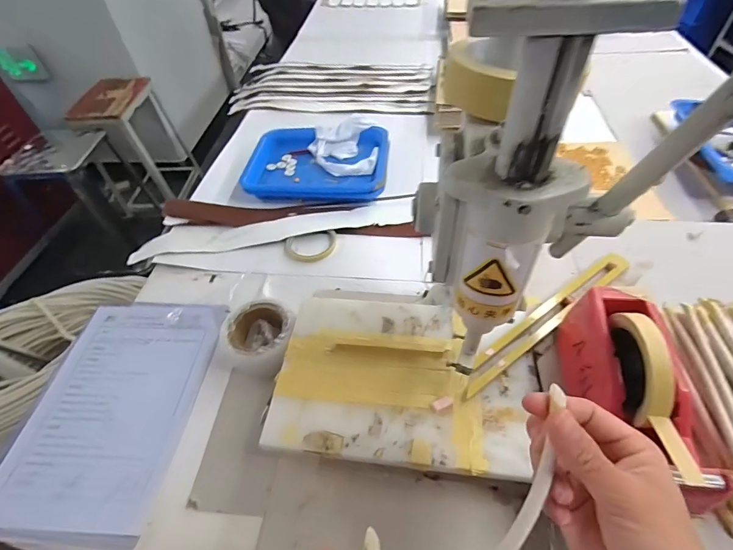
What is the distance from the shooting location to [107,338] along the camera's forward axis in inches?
22.09

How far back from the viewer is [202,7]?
6.151 feet

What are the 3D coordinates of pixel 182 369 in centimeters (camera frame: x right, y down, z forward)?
(-25.7, 13.1, 53.2)

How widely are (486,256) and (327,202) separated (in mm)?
500

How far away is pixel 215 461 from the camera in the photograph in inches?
17.63

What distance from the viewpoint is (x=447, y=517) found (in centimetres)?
39.7

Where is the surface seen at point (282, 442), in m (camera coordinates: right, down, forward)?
(-0.089, 0.177, 0.404)

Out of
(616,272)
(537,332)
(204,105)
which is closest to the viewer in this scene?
(537,332)

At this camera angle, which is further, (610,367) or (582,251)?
(582,251)

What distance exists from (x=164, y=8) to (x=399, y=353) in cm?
196.7

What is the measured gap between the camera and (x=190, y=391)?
510 millimetres

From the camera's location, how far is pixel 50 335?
2.809 ft

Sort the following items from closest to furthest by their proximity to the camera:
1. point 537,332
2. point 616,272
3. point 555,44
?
1. point 555,44
2. point 537,332
3. point 616,272

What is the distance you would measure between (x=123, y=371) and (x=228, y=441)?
198mm

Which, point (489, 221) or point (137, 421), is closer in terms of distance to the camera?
point (489, 221)

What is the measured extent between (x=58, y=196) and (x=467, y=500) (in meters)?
1.77

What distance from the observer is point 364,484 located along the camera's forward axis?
0.42 meters

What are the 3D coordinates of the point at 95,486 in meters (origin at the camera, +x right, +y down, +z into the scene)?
(-0.306, 0.238, 0.431)

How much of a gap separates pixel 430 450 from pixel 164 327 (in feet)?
1.39

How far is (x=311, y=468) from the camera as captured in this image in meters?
0.44

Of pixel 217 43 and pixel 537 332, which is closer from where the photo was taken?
pixel 537 332

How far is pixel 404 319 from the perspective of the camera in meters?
0.50

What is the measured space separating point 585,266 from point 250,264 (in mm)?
504
